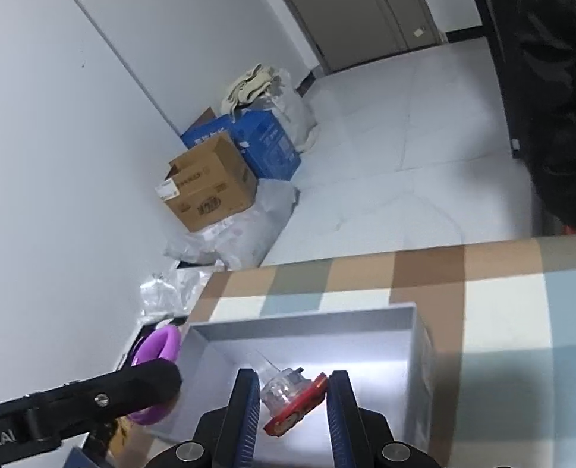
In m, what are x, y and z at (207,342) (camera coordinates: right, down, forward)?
(-0.068, 0.091, 0.295)

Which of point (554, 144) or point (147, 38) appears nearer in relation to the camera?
point (554, 144)

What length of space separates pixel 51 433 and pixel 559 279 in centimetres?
30.6

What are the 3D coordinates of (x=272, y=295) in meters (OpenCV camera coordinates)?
(-0.015, 0.062, 0.362)

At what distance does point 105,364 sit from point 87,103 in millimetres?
864

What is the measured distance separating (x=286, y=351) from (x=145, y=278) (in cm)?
102.8

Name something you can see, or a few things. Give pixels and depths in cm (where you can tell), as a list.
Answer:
- bracelet (157, 346)
- grey box (344, 316): 22.2 cm

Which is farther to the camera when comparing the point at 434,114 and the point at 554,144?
the point at 434,114

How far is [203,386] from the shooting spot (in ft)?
0.915

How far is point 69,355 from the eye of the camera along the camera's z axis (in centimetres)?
90.1

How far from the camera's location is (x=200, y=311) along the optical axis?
1.317 ft

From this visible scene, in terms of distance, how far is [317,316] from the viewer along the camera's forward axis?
231 millimetres

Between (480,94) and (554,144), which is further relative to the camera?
(480,94)

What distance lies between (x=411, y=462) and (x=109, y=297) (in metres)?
1.159

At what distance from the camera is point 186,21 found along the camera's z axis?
4.907 feet

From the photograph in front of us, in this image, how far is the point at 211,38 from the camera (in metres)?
1.636

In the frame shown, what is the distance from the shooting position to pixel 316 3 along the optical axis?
6.961ft

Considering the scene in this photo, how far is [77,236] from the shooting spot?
991 mm
